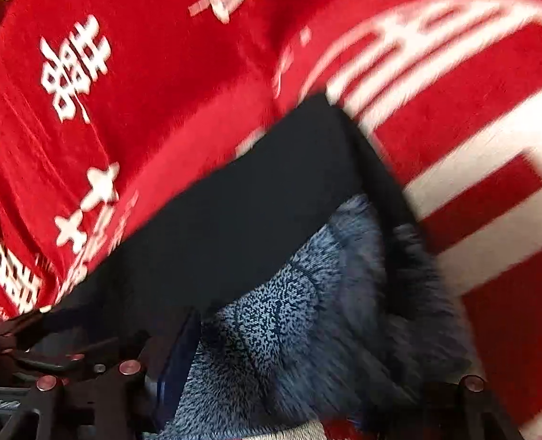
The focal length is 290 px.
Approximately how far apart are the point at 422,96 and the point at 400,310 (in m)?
0.097

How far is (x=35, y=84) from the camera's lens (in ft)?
1.330

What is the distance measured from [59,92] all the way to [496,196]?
0.632 metres

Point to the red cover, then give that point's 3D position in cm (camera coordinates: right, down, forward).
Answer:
(208, 52), at (-9.3, -25.8, 39.3)

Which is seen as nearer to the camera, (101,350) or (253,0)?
(101,350)

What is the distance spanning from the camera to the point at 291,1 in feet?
1.105

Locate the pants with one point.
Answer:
[256,215]

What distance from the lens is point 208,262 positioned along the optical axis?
5.56 inches

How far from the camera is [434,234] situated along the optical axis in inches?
3.68

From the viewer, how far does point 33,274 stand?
28.91 inches

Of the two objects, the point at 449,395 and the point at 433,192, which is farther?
the point at 433,192

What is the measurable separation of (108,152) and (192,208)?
407 millimetres

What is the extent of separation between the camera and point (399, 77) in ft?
0.429

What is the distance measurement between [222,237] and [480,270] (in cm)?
11.4

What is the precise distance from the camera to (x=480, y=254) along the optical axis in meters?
0.078

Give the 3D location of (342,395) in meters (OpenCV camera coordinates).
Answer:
(0.022, 0.052, 0.075)

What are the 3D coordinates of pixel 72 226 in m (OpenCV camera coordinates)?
(-0.469, 0.010, 0.581)

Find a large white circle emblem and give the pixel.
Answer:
[541,195]

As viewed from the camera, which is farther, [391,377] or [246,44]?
[246,44]

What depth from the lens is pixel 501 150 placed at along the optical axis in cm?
7.9
